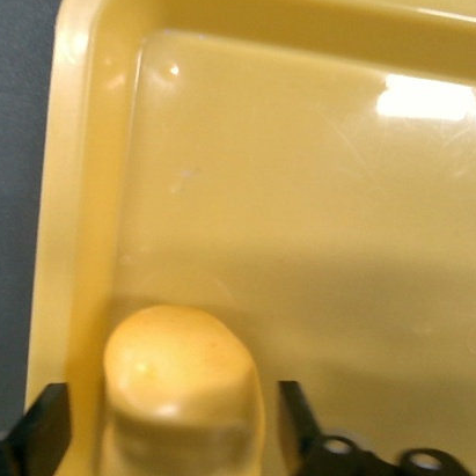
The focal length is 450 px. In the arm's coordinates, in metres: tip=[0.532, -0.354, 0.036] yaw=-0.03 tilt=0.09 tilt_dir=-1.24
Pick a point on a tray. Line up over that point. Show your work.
Tray: at (313, 154)
Going straight down, the gripper lands at: (174, 419)
Offset right in the picture ~ 0.060 m
Offset up in the picture ~ 0.095 m
Picture right, in the arm's axes = (cos(yaw), sin(yaw)) = (cos(-0.03), sin(-0.03)) = (1.000, -0.030)
Picture up, in the arm's axes = (-sin(yaw), cos(yaw)) = (0.030, 1.000)
Move = offset right * picture right + offset up * picture up = 0.060 * (1.000, -0.030) + 0.095 * (0.030, 1.000) = (0.063, 0.093) m
Goal = tip + move = (0.532, -0.354) + (0.063, 0.093) = (0.595, -0.261) m
Distance to move = sqrt(0.063**2 + 0.093**2) = 0.112 m
Already lined up (within 0.02 m)? 0.112 >= 0.02, so no
